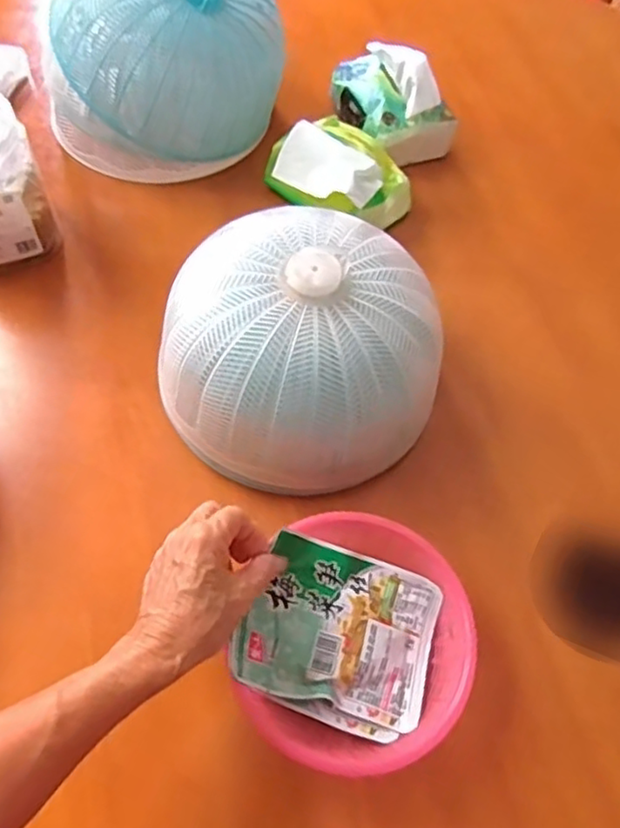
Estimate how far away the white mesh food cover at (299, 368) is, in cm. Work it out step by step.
Edges: (299, 206), (299, 496)
True size ≈ 24.2 cm
Apparent size = 496 - 206 = 290 px
Focal length ≈ 660 px
Distance from the camera = focal length × true size / apparent size = 660 × 24.2 / 290 = 55.1 cm
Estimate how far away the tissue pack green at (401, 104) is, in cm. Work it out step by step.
Edges: (368, 43), (423, 162)
True size ≈ 14.9 cm
Apparent size = √((423 - 368)² + (162 - 43)²) = 131 px
Distance from the camera = focal length × true size / apparent size = 660 × 14.9 / 131 = 75.1 cm
